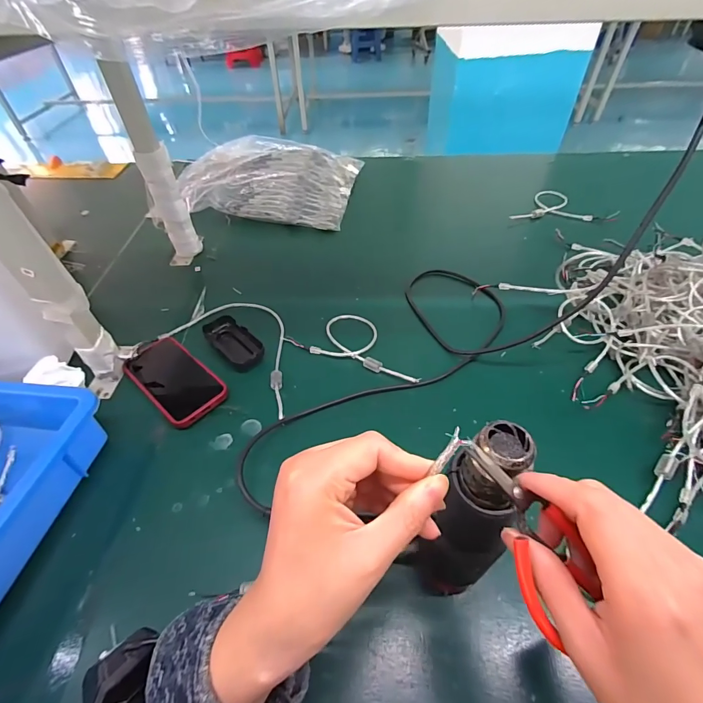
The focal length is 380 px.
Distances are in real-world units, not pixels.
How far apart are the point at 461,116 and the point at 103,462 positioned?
1752 millimetres

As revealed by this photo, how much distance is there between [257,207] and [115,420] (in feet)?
1.735

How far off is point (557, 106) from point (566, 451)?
5.216ft

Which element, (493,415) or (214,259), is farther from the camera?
(214,259)

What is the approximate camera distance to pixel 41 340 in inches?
20.43

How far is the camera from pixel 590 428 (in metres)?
0.461

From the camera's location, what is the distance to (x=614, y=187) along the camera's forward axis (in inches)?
42.82

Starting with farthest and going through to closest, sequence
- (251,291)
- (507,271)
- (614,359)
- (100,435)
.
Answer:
(507,271) → (251,291) → (614,359) → (100,435)

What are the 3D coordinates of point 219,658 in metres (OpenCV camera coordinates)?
(-0.065, 0.152, 0.188)

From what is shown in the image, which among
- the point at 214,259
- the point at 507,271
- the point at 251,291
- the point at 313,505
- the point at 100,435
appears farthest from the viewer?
the point at 507,271

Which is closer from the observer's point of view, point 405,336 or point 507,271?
point 405,336

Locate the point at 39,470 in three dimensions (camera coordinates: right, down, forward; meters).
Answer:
(-0.301, 0.115, 0.366)

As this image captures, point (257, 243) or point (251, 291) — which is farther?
point (257, 243)

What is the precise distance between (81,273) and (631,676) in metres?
0.917

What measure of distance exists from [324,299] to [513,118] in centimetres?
139.8

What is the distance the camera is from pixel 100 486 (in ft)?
1.421

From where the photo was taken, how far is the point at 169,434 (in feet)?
1.600

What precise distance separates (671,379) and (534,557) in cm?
49.0

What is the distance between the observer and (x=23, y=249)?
40.3cm

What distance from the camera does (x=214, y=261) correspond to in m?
0.741

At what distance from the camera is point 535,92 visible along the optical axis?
1.483 meters

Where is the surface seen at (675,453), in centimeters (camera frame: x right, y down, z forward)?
(36.3, 11.5, 42.6)

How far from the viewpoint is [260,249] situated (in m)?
0.769
